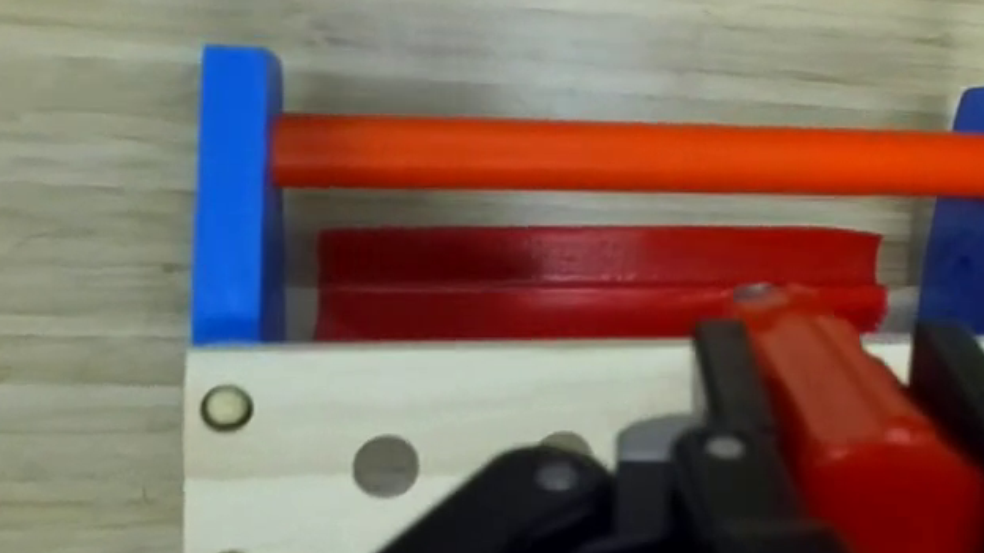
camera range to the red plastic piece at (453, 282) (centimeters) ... 36.9
